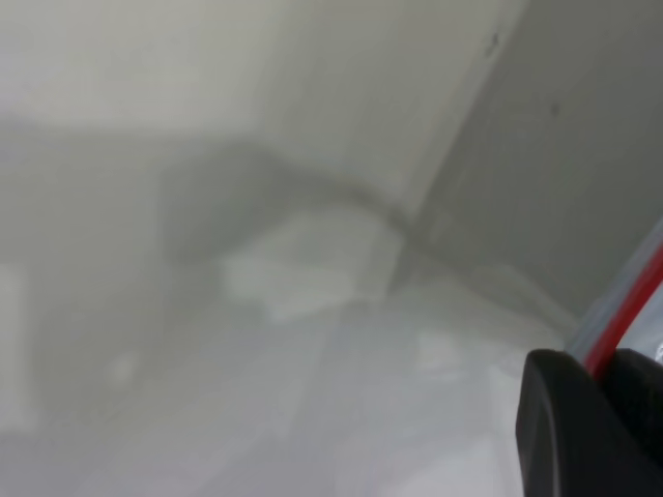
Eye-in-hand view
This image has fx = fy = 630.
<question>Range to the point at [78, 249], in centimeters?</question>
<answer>I'd say 16.3 centimeters.</answer>
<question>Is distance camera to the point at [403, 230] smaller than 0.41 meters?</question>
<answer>yes</answer>
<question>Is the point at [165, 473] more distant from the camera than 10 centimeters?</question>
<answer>yes</answer>
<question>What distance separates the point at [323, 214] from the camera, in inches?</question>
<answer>Approximately 7.2 inches.</answer>
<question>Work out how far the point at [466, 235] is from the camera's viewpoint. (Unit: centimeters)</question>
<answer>Estimated at 19.6 centimeters.</answer>
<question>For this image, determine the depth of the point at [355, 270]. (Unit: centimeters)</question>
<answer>Its depth is about 18.8 centimeters.</answer>
